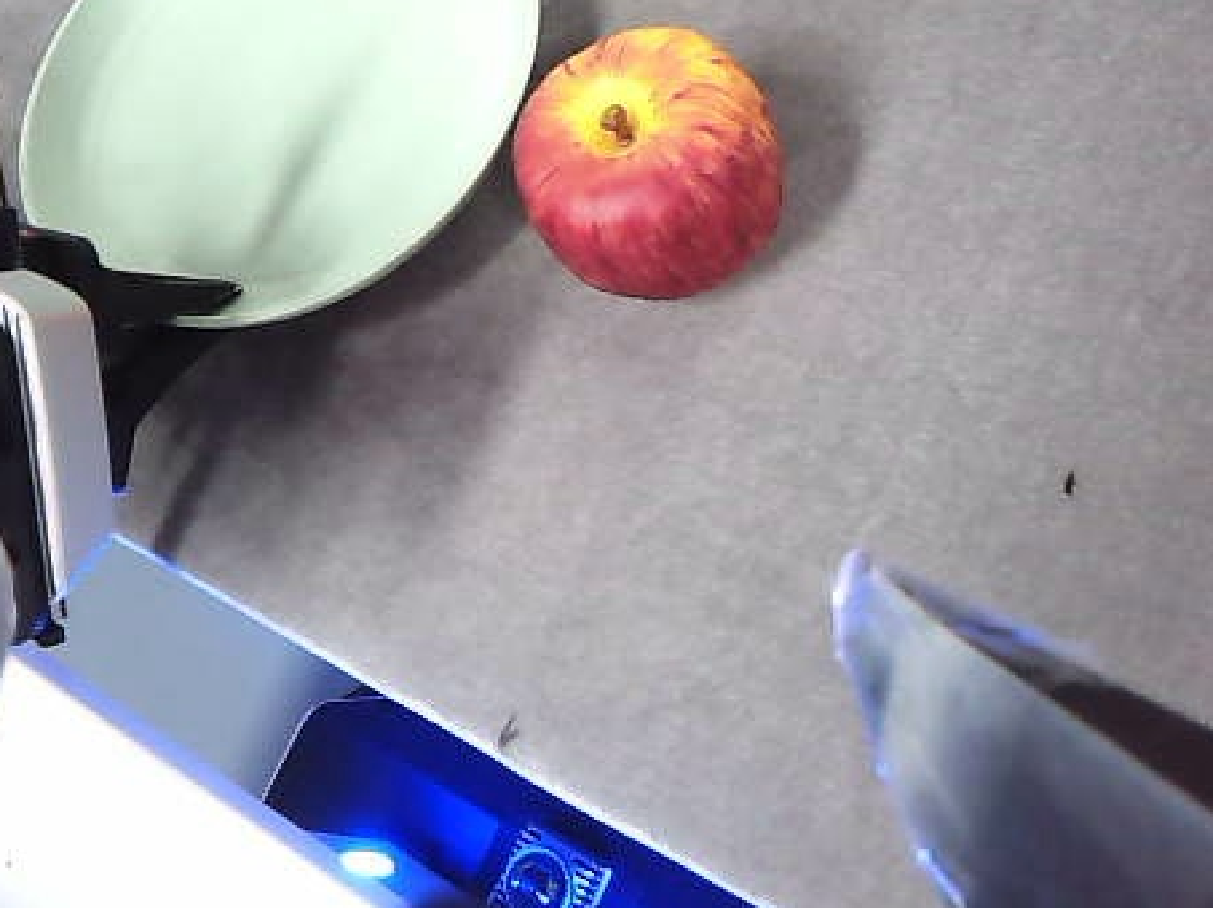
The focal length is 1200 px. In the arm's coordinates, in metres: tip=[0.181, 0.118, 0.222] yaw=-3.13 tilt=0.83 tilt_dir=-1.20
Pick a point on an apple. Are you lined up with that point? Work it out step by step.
Apple: at (652, 159)
Going straight down, the gripper lands at: (722, 747)
Gap right in the picture: about 0.005 m (measured in the arm's xy plane; from this camera angle, the point appears left of the landing spot)
Gap up in the picture: about 0.138 m
Picture right, in the arm's axes = (cos(yaw), sin(yaw)) = (cos(-3.13), sin(-3.13)) = (-1.000, -0.012)
Picture up, in the arm's axes = (-sin(yaw), cos(yaw)) = (0.012, -1.000)
Move = gap right * picture right + gap up * picture up = 0.005 * (-1.000, -0.012) + 0.138 * (0.012, -1.000) = (-0.003, -0.138) m
New position = tip + move = (0.181, 0.118) + (-0.003, -0.138) = (0.178, -0.020) m
Length of the move = sqrt((-0.003)^2 + (-0.138)^2) = 0.138 m
Lined up (within 0.02 m)? 0.138 >= 0.02, so no
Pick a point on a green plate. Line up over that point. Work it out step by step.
Green plate: at (293, 65)
Going straight down, the gripper lands at: (722, 747)
Gap right in the picture: about -0.135 m
Gap up in the picture: about 0.246 m
Picture right, in the arm's axes = (cos(yaw), sin(yaw)) = (cos(-3.13), sin(-3.13)) = (-1.000, -0.012)
Picture up, in the arm's axes = (-sin(yaw), cos(yaw)) = (0.012, -1.000)
Move = gap right * picture right + gap up * picture up = -0.135 * (-1.000, -0.012) + 0.246 * (0.012, -1.000) = (0.138, -0.244) m
New position = tip + move = (0.181, 0.118) + (0.138, -0.244) = (0.319, -0.126) m
Length of the move = sqrt(0.138^2 + (-0.244)^2) = 0.280 m
Lined up already (within 0.02 m)? 0.280 >= 0.02, so no
